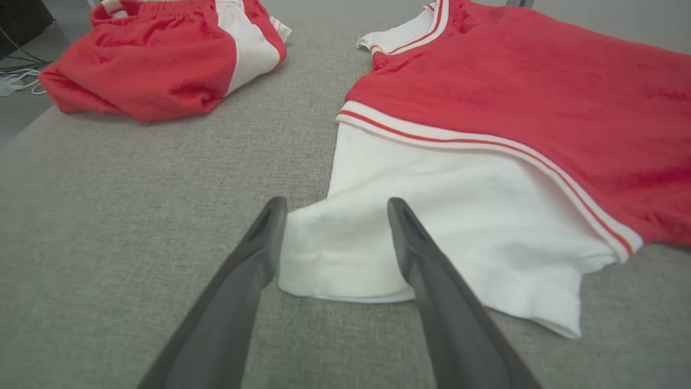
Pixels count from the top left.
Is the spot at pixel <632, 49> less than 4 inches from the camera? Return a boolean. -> false
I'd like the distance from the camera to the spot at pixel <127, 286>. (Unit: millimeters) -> 116 millimeters
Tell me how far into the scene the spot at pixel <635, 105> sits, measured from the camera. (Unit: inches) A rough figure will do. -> 6 inches
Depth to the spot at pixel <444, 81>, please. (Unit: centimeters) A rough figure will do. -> 18 centimeters
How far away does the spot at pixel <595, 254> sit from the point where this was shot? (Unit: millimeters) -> 105 millimeters
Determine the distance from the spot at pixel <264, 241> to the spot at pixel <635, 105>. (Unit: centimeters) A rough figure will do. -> 24 centimeters
